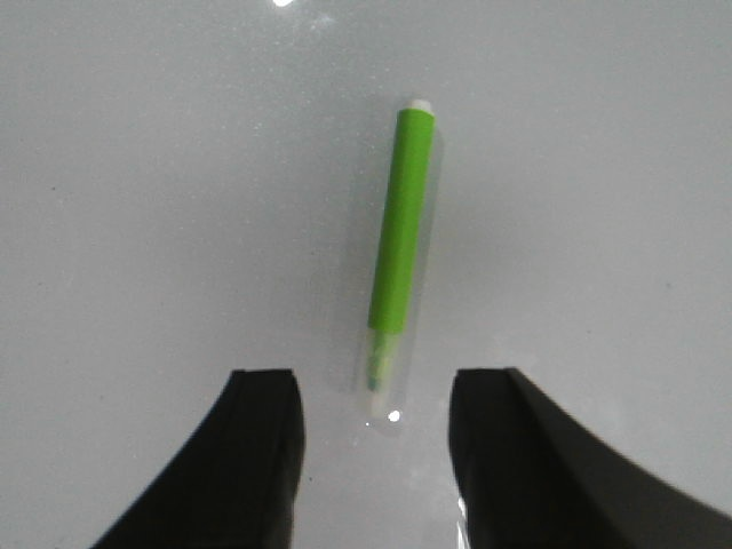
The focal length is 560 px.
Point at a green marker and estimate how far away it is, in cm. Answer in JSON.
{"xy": [415, 125], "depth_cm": 23.3}
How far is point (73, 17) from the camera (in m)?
0.268
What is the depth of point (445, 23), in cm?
25.0
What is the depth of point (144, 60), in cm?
26.3
